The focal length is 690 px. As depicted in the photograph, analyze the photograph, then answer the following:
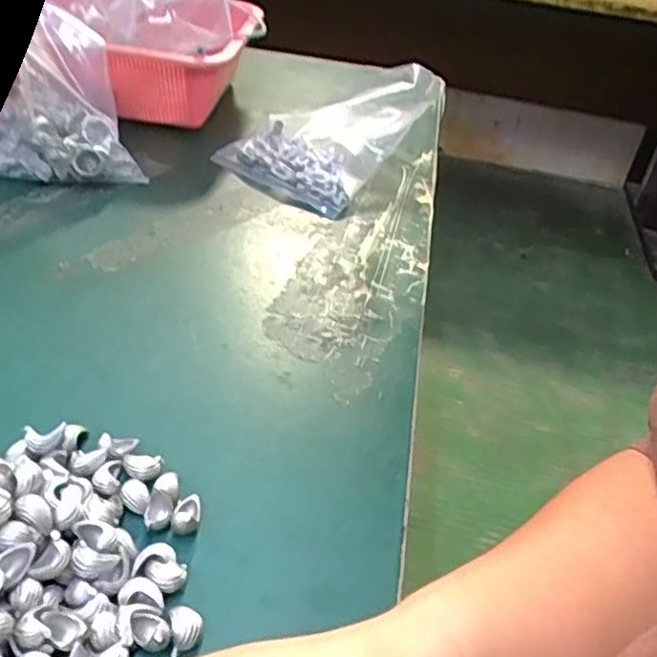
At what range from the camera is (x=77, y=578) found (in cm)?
28.6

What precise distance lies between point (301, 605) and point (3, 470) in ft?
0.47

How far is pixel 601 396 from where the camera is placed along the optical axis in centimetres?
151.7

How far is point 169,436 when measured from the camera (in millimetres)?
362

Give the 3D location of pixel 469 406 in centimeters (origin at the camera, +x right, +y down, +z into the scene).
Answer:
(30.2, 16.7, 146.9)

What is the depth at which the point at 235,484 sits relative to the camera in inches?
13.55

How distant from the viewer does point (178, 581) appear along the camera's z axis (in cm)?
29.5

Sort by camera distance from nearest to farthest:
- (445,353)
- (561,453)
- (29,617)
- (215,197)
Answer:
(29,617) < (215,197) < (561,453) < (445,353)

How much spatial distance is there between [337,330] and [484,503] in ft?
3.04

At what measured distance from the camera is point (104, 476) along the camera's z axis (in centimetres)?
32.9

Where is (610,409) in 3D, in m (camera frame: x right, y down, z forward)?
(0.614, 0.176, 1.491)

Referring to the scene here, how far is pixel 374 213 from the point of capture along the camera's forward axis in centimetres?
57.2

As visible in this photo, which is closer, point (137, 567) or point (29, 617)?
point (29, 617)

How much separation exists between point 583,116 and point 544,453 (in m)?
1.17

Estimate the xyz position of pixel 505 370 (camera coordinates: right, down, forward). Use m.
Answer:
(0.403, 0.095, 1.561)

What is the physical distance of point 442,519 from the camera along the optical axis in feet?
4.01

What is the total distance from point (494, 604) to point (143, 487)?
0.576 feet

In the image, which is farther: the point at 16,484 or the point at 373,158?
the point at 373,158

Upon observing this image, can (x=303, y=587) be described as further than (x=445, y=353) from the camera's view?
No

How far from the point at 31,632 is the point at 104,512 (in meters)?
0.06

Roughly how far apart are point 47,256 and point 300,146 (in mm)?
239

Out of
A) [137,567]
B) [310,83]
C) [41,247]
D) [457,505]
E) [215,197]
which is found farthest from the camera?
[457,505]

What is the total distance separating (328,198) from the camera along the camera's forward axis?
0.57 meters
